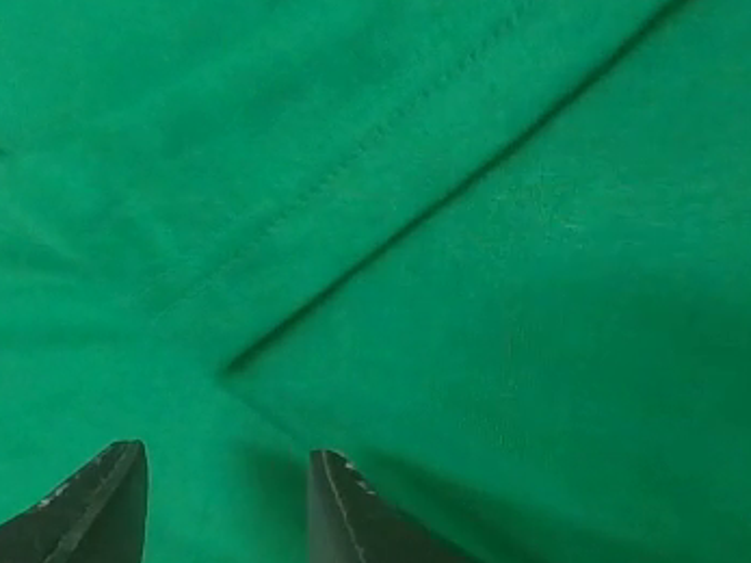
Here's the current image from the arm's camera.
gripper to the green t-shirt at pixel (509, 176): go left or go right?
It's right for the green t-shirt at pixel (509, 176).
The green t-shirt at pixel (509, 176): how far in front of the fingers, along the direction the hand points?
3.3 cm more.
